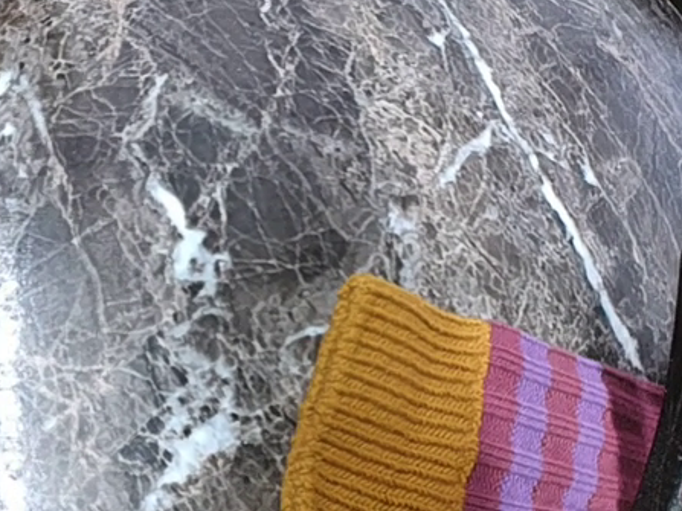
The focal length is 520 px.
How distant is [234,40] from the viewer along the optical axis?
14.6 cm

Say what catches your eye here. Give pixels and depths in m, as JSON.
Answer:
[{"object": "dark veined marble table", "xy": [142, 221], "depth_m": 0.114}]

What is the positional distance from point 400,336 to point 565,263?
0.215 feet

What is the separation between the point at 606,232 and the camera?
16.0cm

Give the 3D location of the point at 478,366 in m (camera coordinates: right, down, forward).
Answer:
(0.032, 0.026, 0.117)

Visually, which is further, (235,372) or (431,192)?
(431,192)

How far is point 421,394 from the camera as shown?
0.364 ft

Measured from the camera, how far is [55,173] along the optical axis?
112 mm

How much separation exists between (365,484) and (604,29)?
24.2 cm

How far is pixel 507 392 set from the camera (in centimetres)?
11.6

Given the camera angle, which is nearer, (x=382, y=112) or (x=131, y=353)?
(x=131, y=353)

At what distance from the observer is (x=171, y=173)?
0.398 ft

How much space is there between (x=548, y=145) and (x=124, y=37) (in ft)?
0.460

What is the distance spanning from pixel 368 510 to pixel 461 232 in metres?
0.077

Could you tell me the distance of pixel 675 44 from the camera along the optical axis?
10.05 inches

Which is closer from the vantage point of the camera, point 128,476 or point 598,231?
point 128,476

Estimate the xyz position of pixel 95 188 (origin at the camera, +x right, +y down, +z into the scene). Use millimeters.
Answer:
(-58, -16, 114)

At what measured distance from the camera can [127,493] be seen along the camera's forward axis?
0.089m
